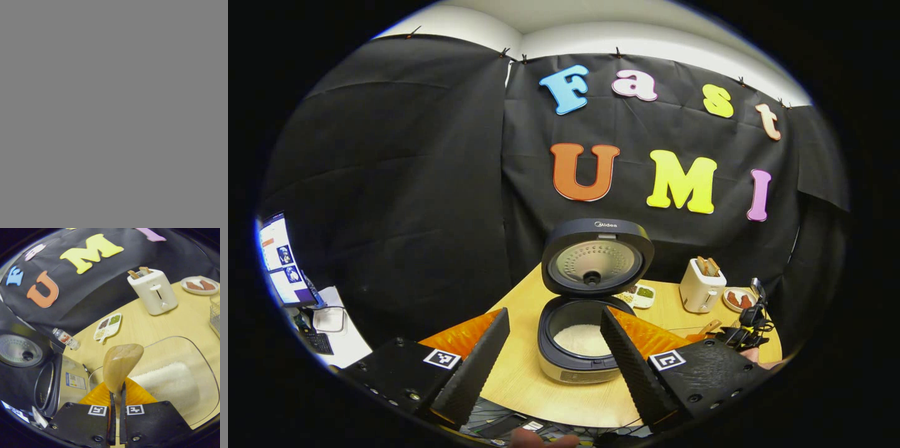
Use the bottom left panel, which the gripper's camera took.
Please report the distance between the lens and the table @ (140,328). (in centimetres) approximately 36.3 centimetres
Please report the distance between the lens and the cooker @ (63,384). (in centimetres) approximately 20.2 centimetres
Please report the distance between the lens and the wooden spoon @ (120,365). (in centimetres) approximately 8.2 centimetres
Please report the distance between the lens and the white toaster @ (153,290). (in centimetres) approximately 24.6 centimetres
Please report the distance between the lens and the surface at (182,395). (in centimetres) approximately 13.0 centimetres
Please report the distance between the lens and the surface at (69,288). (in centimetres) approximately 57.2 centimetres
